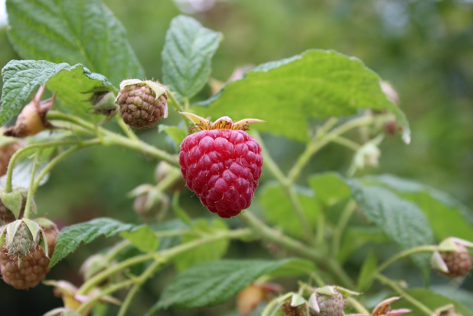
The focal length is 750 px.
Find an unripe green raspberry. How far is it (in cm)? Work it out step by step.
Position in the image: (142, 102)
Opposite edges: (119, 93), (166, 113)
Size in pixels = √((166 - 119)² + (113 - 93)²) = 51 px
Actual size ≈ 1.2 cm
Distance = focal length · actual size / size in pixels = 750 · 1.2 / 51 = 17.6 cm
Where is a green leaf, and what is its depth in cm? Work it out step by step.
Position in the image: (301, 93)
Opposite edges: (195, 108), (380, 89)
Size in pixels = √((380 - 195)² + (108 - 89)²) = 186 px
Actual size ≈ 5.3 cm
Distance = focal length · actual size / size in pixels = 750 · 5.3 / 186 = 21.4 cm
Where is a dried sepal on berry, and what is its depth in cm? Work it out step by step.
Position in the image: (219, 123)
Opposite edges: (179, 113), (266, 122)
Size in pixels = √((266 - 179)² + (122 - 113)²) = 87 px
Actual size ≈ 2.1 cm
Distance = focal length · actual size / size in pixels = 750 · 2.1 / 87 = 18.1 cm
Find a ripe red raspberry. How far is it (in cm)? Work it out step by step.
Position in the image: (221, 164)
Opposite edges: (211, 122), (233, 215)
Size in pixels = √((233 - 211)² + (215 - 122)²) = 96 px
Actual size ≈ 2.2 cm
Distance = focal length · actual size / size in pixels = 750 · 2.2 / 96 = 17.2 cm
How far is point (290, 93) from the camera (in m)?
0.222
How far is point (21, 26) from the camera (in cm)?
22.2
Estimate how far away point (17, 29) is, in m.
0.221
